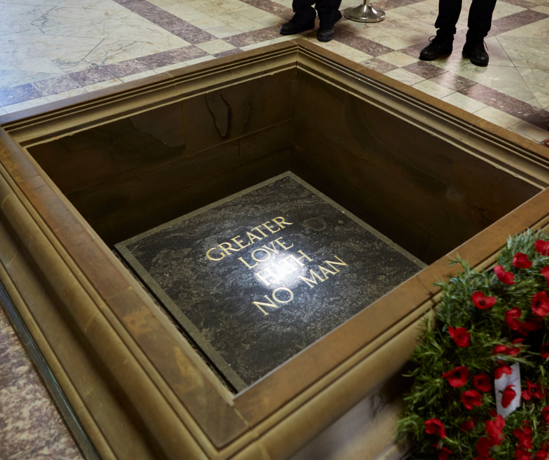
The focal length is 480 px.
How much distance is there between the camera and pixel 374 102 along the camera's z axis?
2.45m

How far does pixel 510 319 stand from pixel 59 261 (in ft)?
4.09

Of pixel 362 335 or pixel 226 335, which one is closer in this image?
pixel 362 335

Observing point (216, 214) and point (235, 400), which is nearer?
point (235, 400)

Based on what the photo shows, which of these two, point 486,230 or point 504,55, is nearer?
point 486,230

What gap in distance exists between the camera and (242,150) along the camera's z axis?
2904 mm

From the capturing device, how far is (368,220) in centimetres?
287

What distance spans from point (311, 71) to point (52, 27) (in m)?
3.09

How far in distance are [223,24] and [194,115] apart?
2631mm

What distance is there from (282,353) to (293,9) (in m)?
3.59

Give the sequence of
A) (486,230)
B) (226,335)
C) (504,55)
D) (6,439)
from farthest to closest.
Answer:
(504,55) → (226,335) → (486,230) → (6,439)

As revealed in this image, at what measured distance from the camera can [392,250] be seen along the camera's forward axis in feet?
8.88

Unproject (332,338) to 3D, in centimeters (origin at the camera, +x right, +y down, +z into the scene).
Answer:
(14, 27, 120)

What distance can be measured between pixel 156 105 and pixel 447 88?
240 centimetres

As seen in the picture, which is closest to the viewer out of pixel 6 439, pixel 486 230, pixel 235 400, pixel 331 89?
pixel 235 400

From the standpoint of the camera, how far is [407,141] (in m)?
2.37

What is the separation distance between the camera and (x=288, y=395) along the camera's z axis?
1069mm

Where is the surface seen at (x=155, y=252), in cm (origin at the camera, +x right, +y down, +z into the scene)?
(-65, 12, 261)

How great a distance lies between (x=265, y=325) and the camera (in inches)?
88.7

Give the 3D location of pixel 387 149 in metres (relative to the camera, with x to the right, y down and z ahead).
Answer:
(0.59, -0.42, 2.52)

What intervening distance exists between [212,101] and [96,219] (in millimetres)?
863

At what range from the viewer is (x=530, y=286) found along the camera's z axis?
51.8 inches

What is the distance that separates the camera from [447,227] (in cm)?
244
